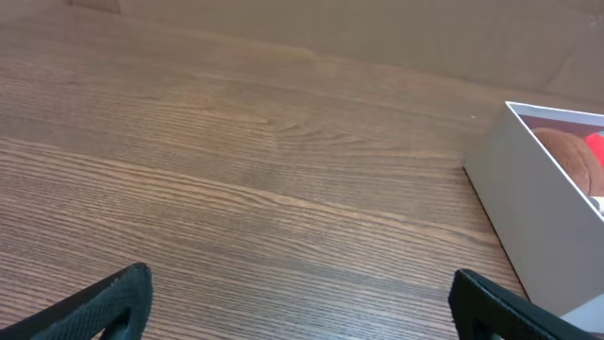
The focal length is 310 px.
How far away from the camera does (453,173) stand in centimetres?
36.9

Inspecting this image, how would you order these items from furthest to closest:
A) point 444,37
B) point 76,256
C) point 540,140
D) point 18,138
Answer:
point 444,37 → point 18,138 → point 540,140 → point 76,256

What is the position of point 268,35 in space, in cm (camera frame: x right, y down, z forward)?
(-6.7, -25.5, 57.6)

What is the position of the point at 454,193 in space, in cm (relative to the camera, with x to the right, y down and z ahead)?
(16.9, 2.5, 34.4)

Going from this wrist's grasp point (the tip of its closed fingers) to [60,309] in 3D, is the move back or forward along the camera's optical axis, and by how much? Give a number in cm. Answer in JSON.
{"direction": "back", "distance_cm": 3.1}

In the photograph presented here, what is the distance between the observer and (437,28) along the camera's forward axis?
0.526 metres

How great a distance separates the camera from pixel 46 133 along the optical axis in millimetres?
327

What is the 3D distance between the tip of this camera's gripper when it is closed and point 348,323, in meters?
0.157

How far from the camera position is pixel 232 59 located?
511 mm

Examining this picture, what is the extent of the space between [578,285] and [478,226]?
3.85 inches

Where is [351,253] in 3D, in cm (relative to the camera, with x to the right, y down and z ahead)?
(4.2, 7.3, 27.0)

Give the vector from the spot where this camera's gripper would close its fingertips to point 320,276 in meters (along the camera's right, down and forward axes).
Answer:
(0.014, 0.052, 0.155)

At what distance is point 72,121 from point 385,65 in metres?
0.495

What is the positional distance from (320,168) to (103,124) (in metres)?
0.256

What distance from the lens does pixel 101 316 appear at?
0.072m

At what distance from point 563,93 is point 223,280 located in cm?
67.8

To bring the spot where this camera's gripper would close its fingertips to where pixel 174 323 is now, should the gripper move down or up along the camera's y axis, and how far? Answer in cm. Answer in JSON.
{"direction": "down", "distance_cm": 7.2}

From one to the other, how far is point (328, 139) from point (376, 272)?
0.590ft

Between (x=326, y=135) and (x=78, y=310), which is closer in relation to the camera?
(x=78, y=310)

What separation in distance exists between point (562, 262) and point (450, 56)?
42.8 centimetres

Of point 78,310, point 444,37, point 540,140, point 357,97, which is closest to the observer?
point 78,310

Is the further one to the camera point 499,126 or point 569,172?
point 499,126

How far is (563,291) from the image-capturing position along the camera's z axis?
232mm

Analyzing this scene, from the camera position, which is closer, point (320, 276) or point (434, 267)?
point (320, 276)

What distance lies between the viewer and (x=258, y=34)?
57.8 centimetres

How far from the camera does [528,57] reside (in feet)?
1.748

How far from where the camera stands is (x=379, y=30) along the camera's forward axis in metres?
0.542
